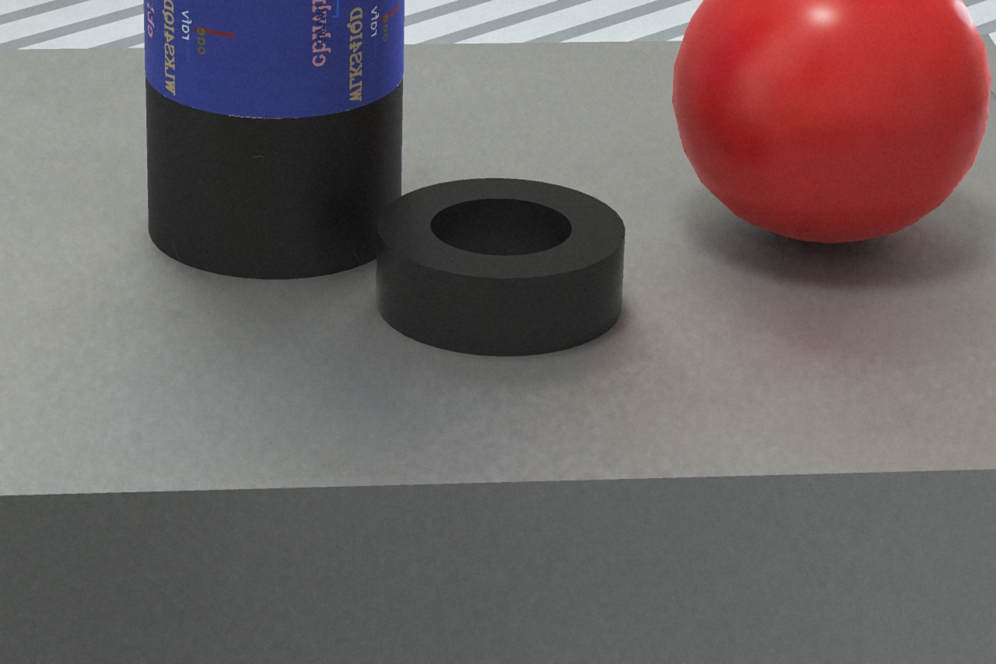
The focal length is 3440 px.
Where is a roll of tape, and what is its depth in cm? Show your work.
Pixel: (499, 267)
Opposite edges: (377, 265), (623, 269)
Apparent size = sqrt((623 - 377)^2 + (269 - 265)^2) = 246 px
Actual size: about 5.5 cm
Distance from the camera = focal length * actual size / apparent size = 3440 * 5.5 / 246 = 76.9 cm
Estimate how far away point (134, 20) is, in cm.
246.0
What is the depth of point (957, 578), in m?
0.727
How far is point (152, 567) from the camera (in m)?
0.705
